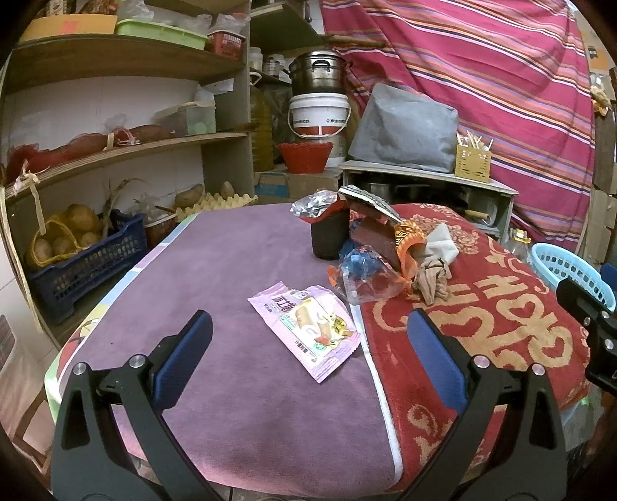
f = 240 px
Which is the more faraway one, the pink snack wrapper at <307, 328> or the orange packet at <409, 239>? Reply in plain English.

The orange packet is deeper.

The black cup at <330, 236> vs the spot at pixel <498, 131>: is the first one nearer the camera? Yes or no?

yes

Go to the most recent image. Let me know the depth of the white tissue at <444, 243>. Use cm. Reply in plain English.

Roughly 29 cm from the viewpoint.

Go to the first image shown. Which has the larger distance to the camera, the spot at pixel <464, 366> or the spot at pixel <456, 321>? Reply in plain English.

I'd go with the spot at pixel <456, 321>.

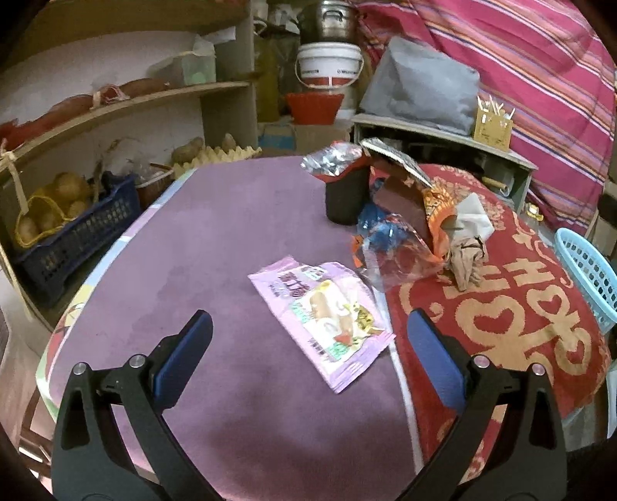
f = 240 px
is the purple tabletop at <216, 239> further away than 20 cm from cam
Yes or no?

yes

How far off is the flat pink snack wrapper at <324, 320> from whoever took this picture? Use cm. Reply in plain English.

I'd say 16 cm.

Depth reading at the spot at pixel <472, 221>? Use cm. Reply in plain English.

I'd say 23 cm.

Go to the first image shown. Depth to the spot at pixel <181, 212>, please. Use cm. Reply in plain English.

About 76 cm from the camera.

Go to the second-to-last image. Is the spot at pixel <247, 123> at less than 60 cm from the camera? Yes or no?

no

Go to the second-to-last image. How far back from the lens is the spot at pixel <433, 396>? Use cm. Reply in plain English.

14 cm, roughly.

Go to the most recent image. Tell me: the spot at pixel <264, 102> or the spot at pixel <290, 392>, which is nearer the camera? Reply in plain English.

The spot at pixel <290, 392>, by the look of it.

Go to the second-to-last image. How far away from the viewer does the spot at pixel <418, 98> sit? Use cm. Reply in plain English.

About 78 cm from the camera.

